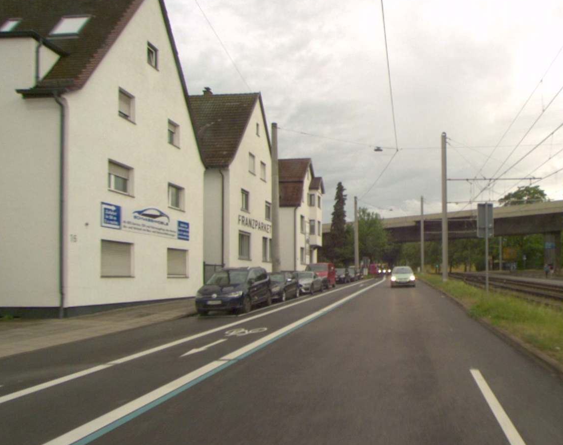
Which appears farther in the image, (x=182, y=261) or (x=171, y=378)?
(x=182, y=261)

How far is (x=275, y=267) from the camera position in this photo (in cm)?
3031

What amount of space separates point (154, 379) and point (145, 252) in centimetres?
1325

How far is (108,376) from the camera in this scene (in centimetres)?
827

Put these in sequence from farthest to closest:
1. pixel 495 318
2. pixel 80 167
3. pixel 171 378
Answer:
pixel 80 167
pixel 495 318
pixel 171 378

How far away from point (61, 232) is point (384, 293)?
620 inches

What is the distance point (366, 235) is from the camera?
63778 mm

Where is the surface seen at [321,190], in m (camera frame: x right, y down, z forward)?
(4.89, -3.43, 51.08)

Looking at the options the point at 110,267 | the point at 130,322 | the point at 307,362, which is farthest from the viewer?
the point at 110,267

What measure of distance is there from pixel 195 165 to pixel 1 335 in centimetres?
1304

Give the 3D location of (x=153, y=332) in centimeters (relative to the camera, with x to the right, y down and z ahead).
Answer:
(-346, 322, 1398)

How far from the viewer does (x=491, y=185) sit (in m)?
29.3

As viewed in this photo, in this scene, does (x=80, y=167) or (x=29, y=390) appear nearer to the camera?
(x=29, y=390)

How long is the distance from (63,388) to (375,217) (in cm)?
5691

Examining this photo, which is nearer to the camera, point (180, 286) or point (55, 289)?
point (55, 289)

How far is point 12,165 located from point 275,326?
10.2 m

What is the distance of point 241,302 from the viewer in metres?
16.7

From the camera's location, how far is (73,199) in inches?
664

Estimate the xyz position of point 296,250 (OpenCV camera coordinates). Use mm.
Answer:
(1793, 2754, 44336)

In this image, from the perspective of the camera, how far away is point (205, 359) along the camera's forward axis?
29.5 ft

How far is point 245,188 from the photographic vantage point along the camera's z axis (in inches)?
1241

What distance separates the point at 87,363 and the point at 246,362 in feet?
11.0

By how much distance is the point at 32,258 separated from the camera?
54.9 feet
